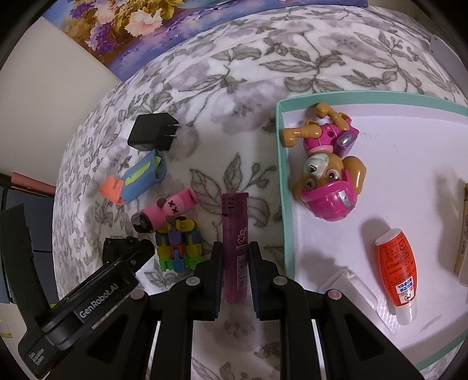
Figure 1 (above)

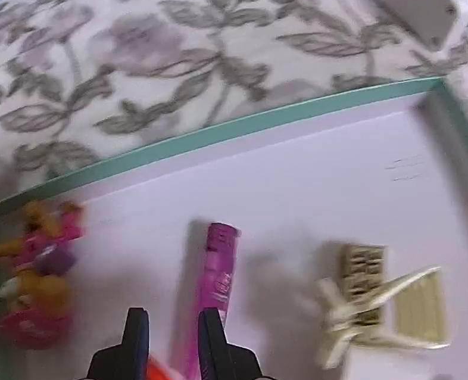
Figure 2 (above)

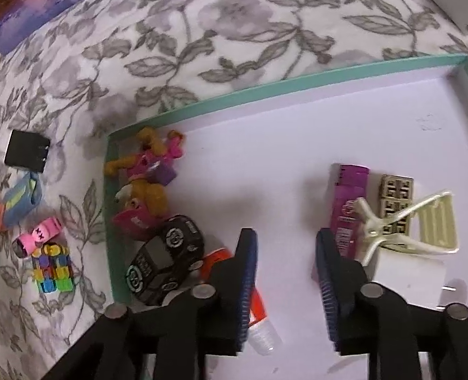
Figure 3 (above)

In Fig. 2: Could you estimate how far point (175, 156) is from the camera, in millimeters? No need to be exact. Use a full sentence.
Point (175, 156) sits 196 mm from the camera.
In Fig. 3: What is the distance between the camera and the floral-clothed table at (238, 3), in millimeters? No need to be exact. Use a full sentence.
The z-distance from the camera to the floral-clothed table at (238, 3) is 243 mm.
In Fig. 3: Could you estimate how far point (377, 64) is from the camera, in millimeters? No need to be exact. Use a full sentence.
Point (377, 64) sits 167 mm from the camera.
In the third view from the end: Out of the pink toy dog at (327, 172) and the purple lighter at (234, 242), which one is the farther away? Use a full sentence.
Of the pink toy dog at (327, 172) and the purple lighter at (234, 242), the camera is farther from the purple lighter.
